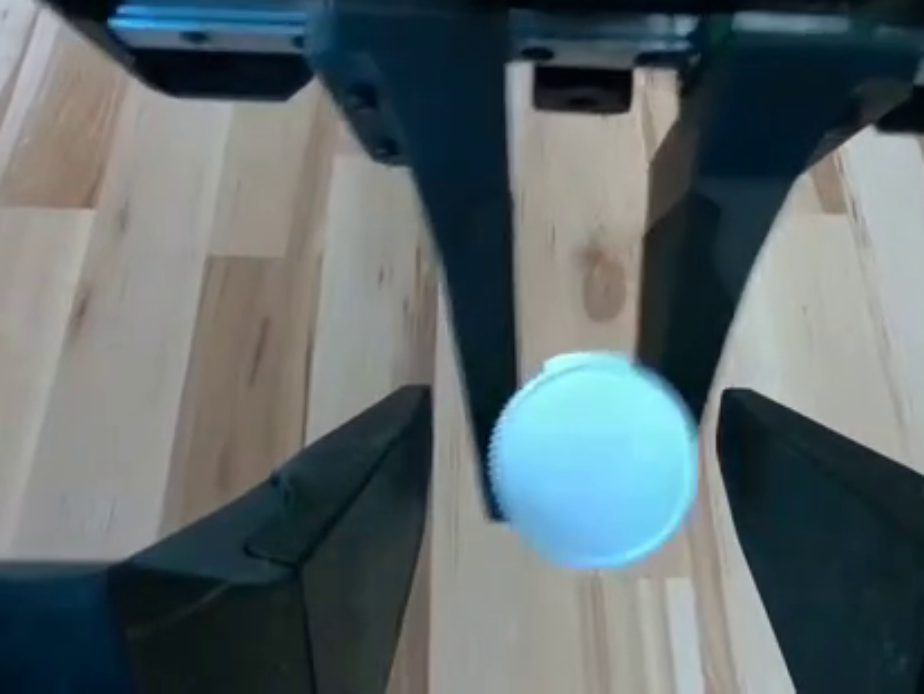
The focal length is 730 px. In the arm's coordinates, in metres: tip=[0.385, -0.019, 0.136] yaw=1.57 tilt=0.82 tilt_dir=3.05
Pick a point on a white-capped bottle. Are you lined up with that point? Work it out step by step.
White-capped bottle: pixel (591, 457)
Spot straight below the gripper: (591, 423)
Error right in the picture ≈ 0.000 m
Error up in the picture ≈ -0.007 m
Picture right, in the arm's axes = (cos(yaw), sin(yaw)) = (cos(1.57), sin(1.57)) = (0.001, 1.000)
Picture up, in the arm's axes = (-sin(yaw), cos(yaw)) = (-1.000, 0.001)
Move = error right × picture right + error up × picture up = 0.000 × (0.001, 1.000) + (-0.007) × (-1.000, 0.001) = (0.007, 0.000) m
New position = tip + move = (0.385, -0.019) + (0.007, 0.000) = (0.392, -0.019) m
Length of the move = √(0.007² + 0.000²) = 0.007 m
Lined up (within 0.02 m)? 0.007 < 0.02, so yes
